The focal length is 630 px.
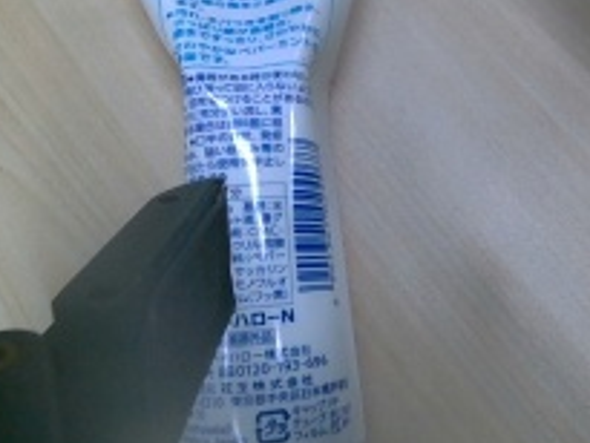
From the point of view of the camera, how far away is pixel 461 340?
15.8 cm

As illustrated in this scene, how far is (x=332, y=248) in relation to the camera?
0.446 feet

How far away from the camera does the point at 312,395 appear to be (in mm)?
124

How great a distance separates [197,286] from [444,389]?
0.311 feet

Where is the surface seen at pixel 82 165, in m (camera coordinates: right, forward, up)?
(-0.056, 0.175, 0.015)

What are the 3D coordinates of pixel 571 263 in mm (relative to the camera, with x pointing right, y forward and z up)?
(72, 157, -11)

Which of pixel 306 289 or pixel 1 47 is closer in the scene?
pixel 306 289

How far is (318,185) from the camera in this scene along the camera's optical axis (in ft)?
0.438

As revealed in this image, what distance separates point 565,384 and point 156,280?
121 mm

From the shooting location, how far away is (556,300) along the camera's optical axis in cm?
15.6

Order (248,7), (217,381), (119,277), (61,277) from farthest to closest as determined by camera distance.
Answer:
(61,277)
(248,7)
(217,381)
(119,277)

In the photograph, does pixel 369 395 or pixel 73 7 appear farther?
pixel 73 7

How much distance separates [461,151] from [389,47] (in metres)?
0.035

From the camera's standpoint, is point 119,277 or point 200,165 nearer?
point 119,277

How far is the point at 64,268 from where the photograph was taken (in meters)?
0.172

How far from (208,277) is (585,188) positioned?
0.114 meters

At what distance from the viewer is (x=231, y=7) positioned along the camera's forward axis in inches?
5.85

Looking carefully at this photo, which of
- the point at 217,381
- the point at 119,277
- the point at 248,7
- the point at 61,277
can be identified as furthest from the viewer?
the point at 61,277

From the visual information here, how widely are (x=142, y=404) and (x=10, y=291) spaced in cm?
11.7

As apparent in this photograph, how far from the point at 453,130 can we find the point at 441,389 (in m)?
0.068

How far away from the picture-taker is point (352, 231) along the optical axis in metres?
0.165

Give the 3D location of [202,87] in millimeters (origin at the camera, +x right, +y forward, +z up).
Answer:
(-19, 132, 28)

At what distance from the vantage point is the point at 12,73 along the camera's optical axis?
180mm
